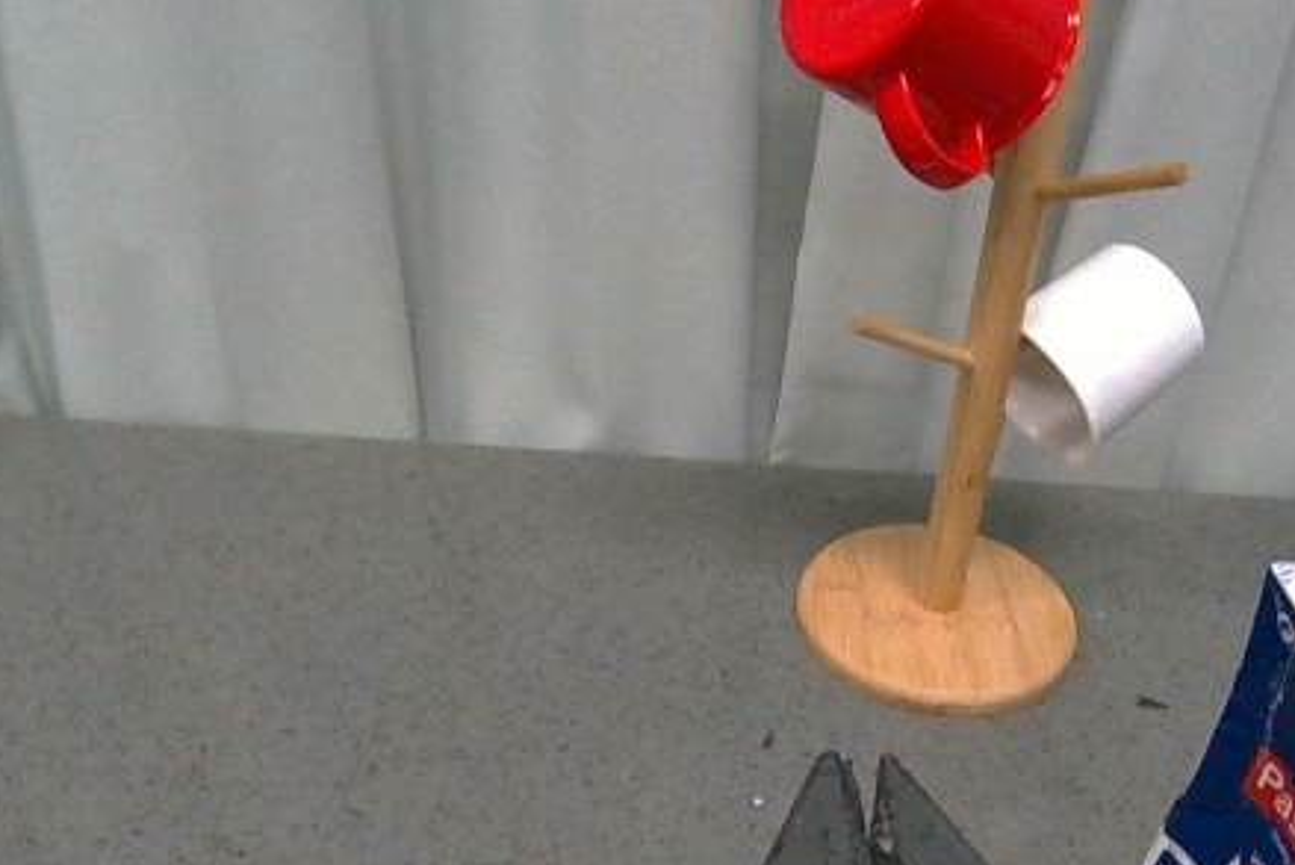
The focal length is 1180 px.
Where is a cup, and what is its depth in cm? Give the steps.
Position in the image: (1110, 329)
Edge pixels: (1016, 424), (1169, 271)
Apparent size = sqrt((1169 - 1016)^2 + (424 - 271)^2) = 216 px
Physical size: about 9.1 cm
Distance = focal length * physical size / apparent size = 1180 * 9.1 / 216 = 49.7 cm
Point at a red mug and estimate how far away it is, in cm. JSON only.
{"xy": [933, 16], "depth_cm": 33.7}
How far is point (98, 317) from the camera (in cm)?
63.1
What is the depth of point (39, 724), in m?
0.470
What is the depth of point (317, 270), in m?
0.608
